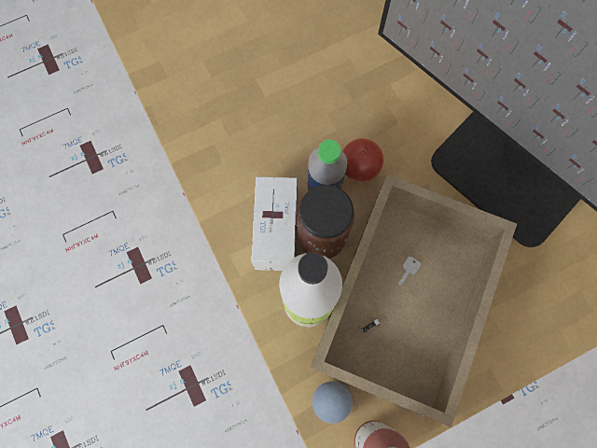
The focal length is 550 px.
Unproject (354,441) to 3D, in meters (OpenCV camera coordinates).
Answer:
(0.080, 0.310, 0.781)

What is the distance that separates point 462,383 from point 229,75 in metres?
0.61

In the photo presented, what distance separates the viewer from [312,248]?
0.80 meters

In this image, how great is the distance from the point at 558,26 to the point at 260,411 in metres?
1.10

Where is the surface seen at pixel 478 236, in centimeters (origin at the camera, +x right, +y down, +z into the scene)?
(28.4, 2.0, 86.4)

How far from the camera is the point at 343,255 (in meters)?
0.86

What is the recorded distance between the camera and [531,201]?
0.87m

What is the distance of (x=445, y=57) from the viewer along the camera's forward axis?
0.79 m

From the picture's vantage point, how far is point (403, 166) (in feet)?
2.94

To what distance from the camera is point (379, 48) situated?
95.2 cm

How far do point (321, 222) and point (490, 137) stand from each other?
0.36m

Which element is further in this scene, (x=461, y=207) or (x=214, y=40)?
(x=214, y=40)

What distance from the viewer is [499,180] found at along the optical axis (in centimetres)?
88.0

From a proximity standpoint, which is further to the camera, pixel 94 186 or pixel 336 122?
pixel 94 186

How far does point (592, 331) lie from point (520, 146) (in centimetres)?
30.1

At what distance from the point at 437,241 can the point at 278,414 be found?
2.405 feet

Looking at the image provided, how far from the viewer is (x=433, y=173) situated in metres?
0.89

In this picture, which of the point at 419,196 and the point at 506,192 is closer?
the point at 419,196

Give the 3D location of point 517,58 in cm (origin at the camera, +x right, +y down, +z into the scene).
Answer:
(27.1, -20.5, 68.2)

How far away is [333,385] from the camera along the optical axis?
0.77 m

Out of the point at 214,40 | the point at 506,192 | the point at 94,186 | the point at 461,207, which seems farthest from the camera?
the point at 94,186

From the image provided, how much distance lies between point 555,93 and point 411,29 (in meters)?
0.23

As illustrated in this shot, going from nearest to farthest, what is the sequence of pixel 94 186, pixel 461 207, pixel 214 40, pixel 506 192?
pixel 461 207
pixel 506 192
pixel 214 40
pixel 94 186
